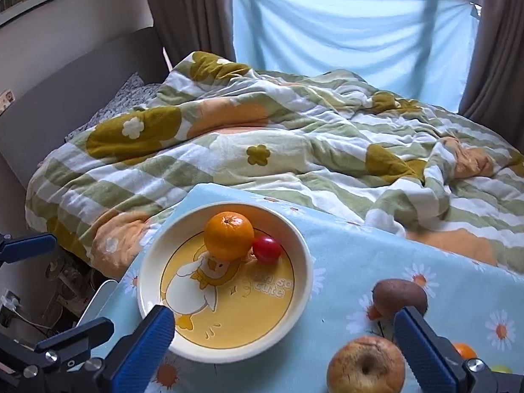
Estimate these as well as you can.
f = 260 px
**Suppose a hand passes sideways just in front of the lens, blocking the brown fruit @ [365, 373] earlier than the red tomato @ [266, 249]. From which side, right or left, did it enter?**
Right

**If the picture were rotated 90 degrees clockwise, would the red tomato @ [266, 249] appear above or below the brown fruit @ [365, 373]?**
Above

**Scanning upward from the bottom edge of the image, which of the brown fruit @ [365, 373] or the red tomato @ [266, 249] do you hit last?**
The red tomato

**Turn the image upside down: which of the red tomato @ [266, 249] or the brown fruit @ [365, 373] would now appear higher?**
The brown fruit

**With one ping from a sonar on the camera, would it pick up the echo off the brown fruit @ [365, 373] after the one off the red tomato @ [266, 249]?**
No

